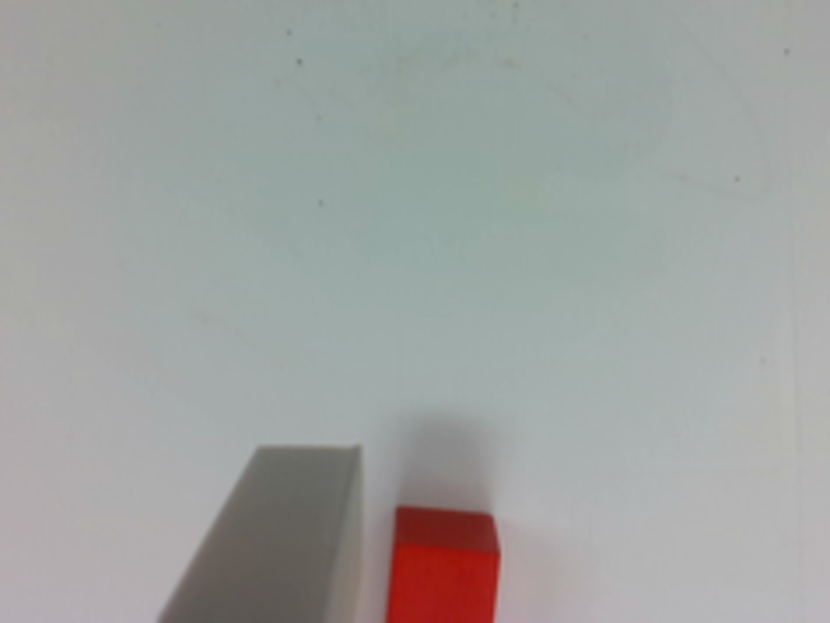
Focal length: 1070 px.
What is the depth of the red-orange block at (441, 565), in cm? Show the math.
Real size ≈ 2.8 cm
Edge pixels: (393, 565), (499, 565)
Size in pixels = 499 − 393 = 106 px
Depth = focal length × real size / size in pixels = 1070 × 2.8 / 106 = 28.3 cm
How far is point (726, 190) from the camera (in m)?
0.31
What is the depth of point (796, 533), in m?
0.31
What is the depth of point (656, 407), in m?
0.31
